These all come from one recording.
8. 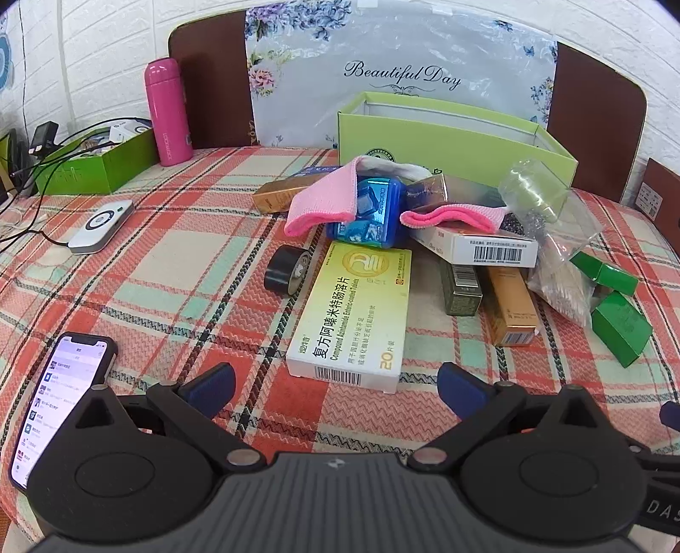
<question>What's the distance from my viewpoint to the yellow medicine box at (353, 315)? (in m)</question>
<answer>approximately 0.20 meters</answer>
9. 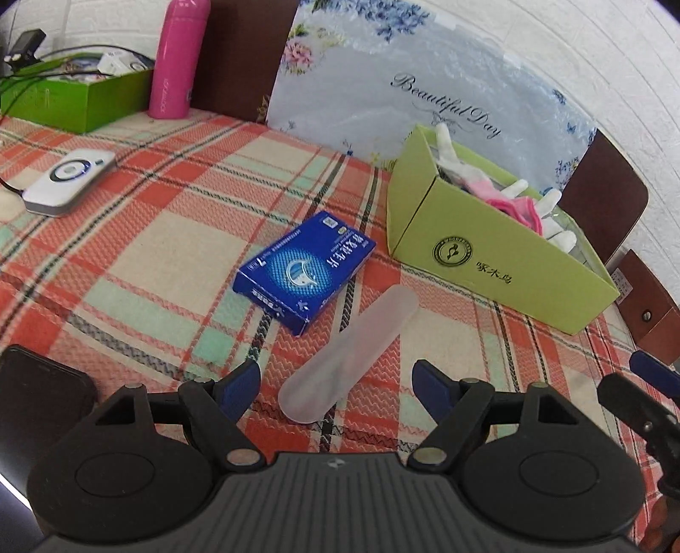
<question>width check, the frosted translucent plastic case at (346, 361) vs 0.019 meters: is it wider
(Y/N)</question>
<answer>Y</answer>
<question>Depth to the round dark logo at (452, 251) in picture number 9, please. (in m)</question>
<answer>approximately 0.26 meters</answer>
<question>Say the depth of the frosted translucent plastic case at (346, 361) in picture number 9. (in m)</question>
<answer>approximately 0.19 meters</answer>
